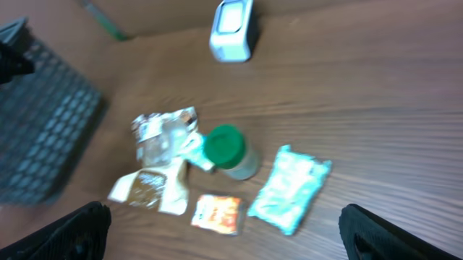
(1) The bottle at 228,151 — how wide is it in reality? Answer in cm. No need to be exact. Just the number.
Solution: 6
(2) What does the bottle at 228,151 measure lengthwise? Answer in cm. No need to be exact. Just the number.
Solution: 10
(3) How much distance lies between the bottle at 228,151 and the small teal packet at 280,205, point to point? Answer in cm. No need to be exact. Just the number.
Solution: 10
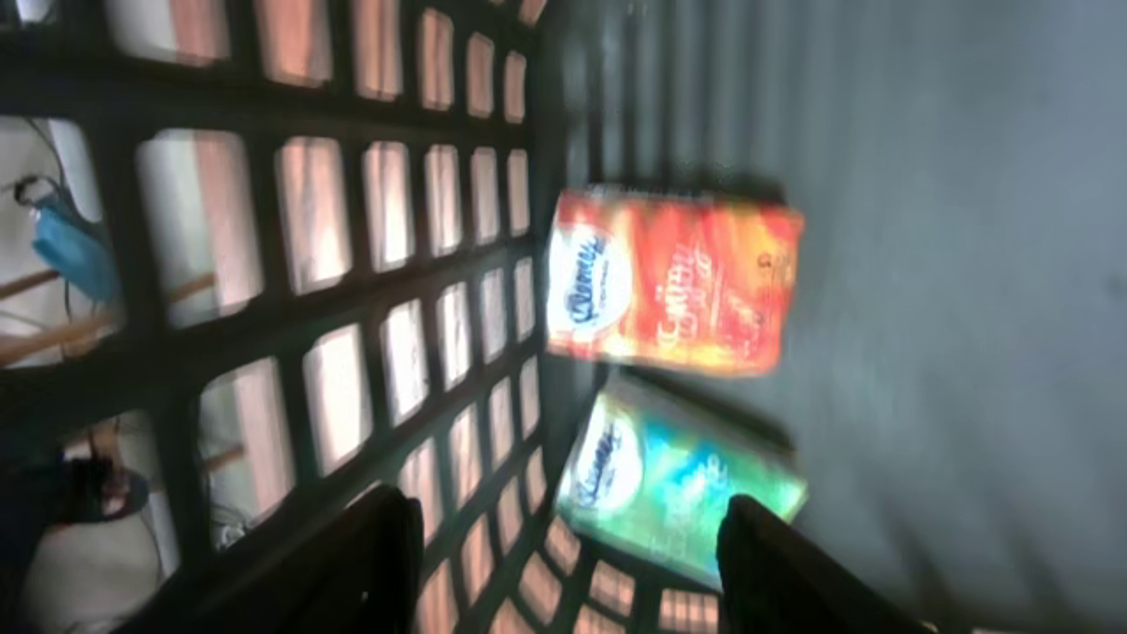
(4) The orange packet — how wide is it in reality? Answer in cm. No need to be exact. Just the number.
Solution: 5
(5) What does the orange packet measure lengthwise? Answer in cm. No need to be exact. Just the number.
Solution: 8
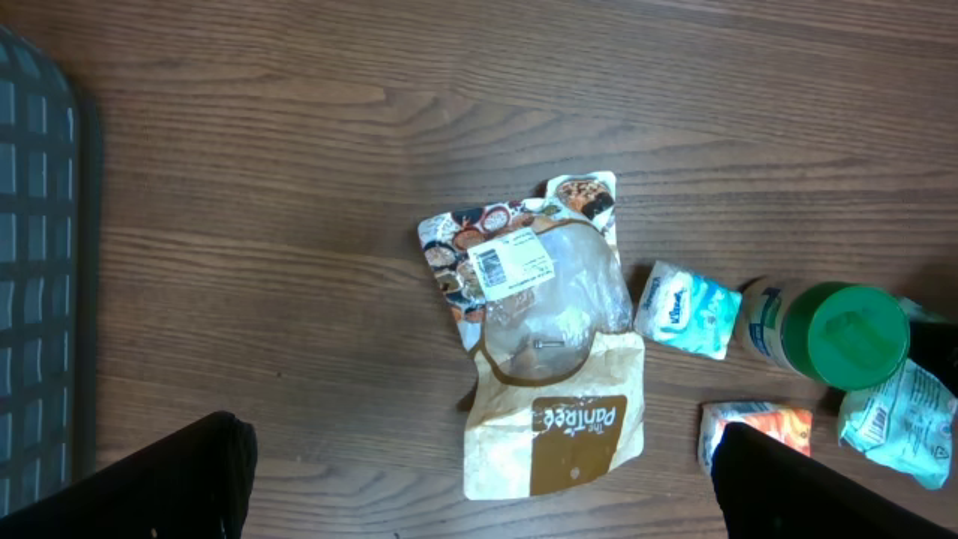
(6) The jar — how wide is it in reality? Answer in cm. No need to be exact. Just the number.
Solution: 6
